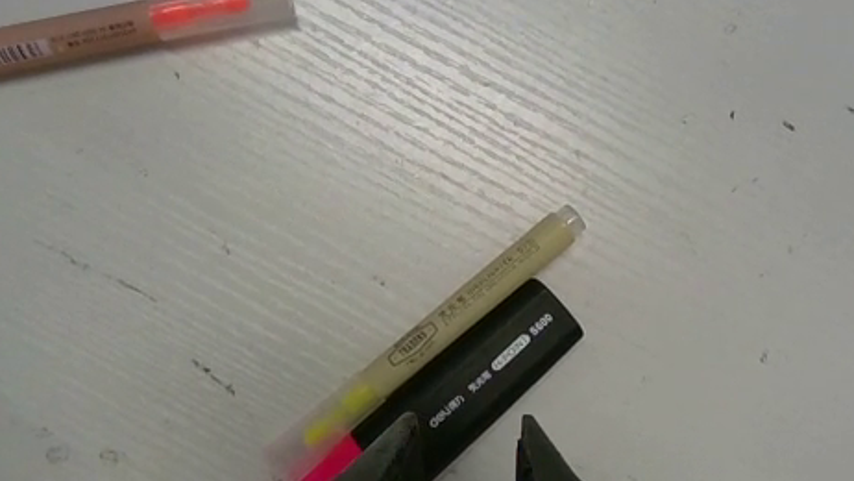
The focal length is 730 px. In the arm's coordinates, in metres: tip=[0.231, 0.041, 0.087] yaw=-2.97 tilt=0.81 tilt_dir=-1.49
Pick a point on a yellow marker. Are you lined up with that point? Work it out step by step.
Yellow marker: pixel (305, 443)
Spot straight below the gripper: (455, 390)
Error right in the image ≈ -0.046 m
Error up in the image ≈ -0.017 m
Image right, in the arm's axes = (cos(yaw), sin(yaw)) = (cos(-2.97), sin(-2.97)) = (-0.985, -0.171)
Image up, in the arm's axes = (-sin(yaw), cos(yaw)) = (0.171, -0.985)
Move = error right × image right + error up × image up = -0.046 × (-0.985, -0.171) + (-0.017) × (0.171, -0.985) = (0.042, 0.025) m
Target = tip + move = (0.231, 0.041) + (0.042, 0.025) = (0.273, 0.066) m
Distance to move = √(0.042² + 0.025²) = 0.049 m
Lined up (within 0.02 m)? 0.049 ≥ 0.02, so no
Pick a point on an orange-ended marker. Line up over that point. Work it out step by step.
Orange-ended marker: pixel (248, 2)
Spot straight below the gripper: (455, 390)
Error right in the image ≈ -0.059 m
Error up in the image ≈ 0.111 m
Image right, in the arm's axes = (cos(yaw), sin(yaw)) = (cos(-2.97), sin(-2.97)) = (-0.985, -0.171)
Image up, in the arm's axes = (-sin(yaw), cos(yaw)) = (0.171, -0.985)
Move = error right × image right + error up × image up = -0.059 × (-0.985, -0.171) + 0.111 × (0.171, -0.985) = (0.077, -0.099) m
Target = tip + move = (0.231, 0.041) + (0.077, -0.099) = (0.308, -0.058) m
Distance to move = √(0.077² + (-0.099)²) = 0.125 m
Lined up before moving (within 0.02 m)? 0.125 ≥ 0.02, so no
